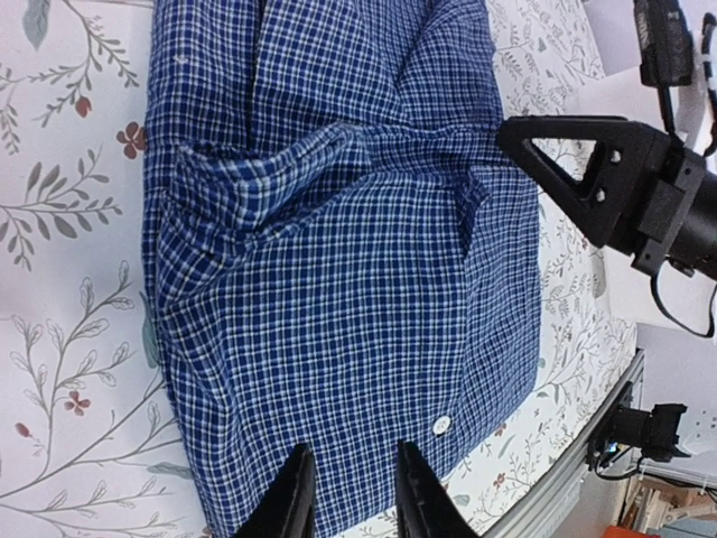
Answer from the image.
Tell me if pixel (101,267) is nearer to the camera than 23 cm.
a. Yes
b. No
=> a.
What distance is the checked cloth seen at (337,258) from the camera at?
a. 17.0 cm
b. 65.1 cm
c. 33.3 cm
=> a.
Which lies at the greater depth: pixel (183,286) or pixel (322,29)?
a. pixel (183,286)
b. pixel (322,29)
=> b.
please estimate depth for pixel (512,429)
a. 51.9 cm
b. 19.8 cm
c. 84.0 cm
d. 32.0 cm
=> d.
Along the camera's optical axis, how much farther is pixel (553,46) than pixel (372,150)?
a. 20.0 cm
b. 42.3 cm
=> a.
